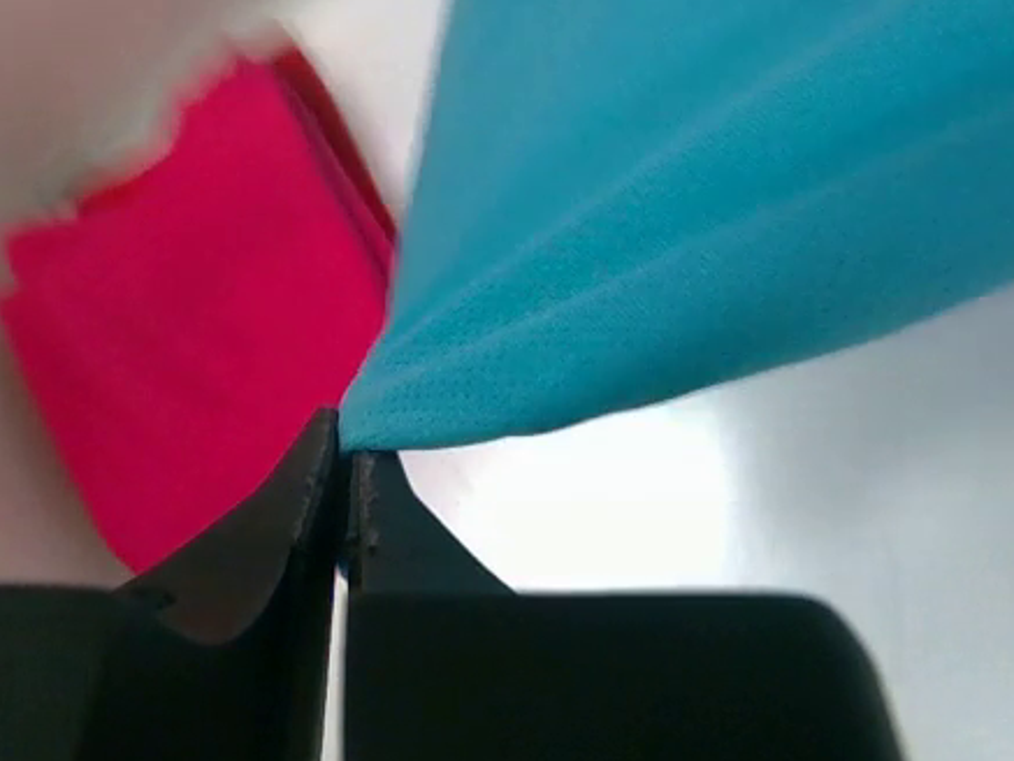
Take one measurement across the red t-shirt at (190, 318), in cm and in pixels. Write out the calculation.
Actual span ≈ 24.1 cm
Opposite edges: (49, 430), (370, 178)
Span in the image = √((370 - 49)² + (430 - 178)²) = 408 px
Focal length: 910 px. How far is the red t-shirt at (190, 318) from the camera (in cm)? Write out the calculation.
Distance = focal length × actual span / span in the image = 910 × 24.1 / 408 = 53.8 cm
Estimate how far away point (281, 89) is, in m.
0.510
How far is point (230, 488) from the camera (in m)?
0.484
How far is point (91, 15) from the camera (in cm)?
47.3
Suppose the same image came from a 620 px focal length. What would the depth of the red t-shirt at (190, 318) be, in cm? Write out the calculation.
Distance = focal length × actual span / span in the image = 620 × 24.1 / 408 = 36.6 cm
